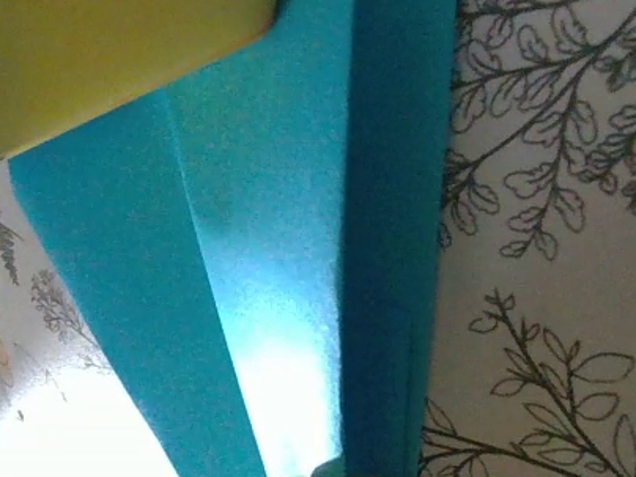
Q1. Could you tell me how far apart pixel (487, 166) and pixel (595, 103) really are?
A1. 1.3 cm.

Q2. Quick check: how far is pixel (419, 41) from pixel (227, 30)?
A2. 2.2 cm.

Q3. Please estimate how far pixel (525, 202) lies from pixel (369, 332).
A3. 2.7 cm.

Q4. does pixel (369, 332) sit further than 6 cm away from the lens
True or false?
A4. True.

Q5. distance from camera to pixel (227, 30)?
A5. 7.0 cm.

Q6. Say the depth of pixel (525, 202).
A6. 6.8 cm.

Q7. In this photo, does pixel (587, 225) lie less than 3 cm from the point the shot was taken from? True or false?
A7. False.

